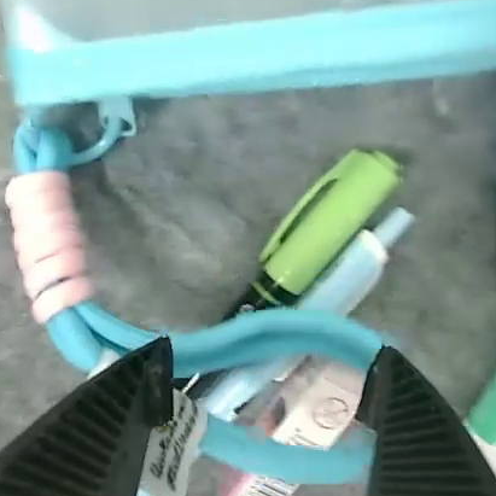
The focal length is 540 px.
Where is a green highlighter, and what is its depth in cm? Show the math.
Position in the image: (348, 193)
Endpoints: (245, 311), (382, 153)
Size in pixels = √((382 − 245)² + (311 − 153)²) = 209 px
Real size ≈ 5.3 cm
Distance from the camera = focal length × real size / size in pixels = 540 × 5.3 / 209 = 13.7 cm
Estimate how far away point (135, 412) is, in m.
0.108
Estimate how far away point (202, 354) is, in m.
0.136
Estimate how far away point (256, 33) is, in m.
0.100
